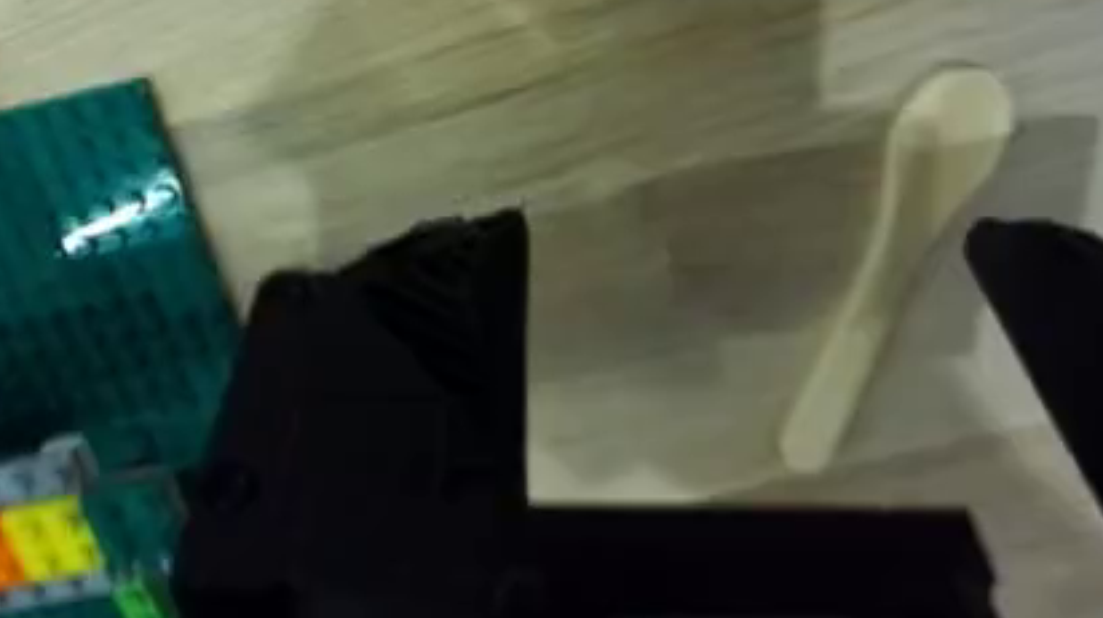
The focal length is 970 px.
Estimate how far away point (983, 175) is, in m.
0.228
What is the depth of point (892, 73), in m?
0.221
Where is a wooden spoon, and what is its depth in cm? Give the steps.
Pixel: (892, 260)
Edge pixels: (799, 471), (978, 68)
Size in the image = sqrt((978 - 799)^2 + (471 - 68)^2) = 441 px
Physical size ≈ 11.3 cm
Depth = focal length * physical size / size in the image = 970 * 11.3 / 441 = 24.9 cm
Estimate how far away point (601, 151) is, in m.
0.230
